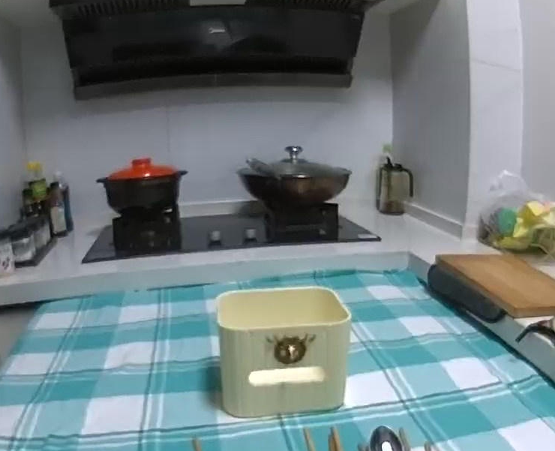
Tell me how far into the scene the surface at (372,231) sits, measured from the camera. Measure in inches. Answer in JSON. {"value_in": 51.0}
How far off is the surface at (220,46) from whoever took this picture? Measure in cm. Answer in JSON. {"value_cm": 132.4}
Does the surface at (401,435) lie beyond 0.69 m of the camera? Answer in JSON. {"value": false}
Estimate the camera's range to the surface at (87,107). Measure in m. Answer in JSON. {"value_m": 1.413}
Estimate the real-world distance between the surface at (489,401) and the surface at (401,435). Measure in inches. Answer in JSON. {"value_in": 6.4}
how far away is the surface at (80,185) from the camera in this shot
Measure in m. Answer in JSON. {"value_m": 1.456}
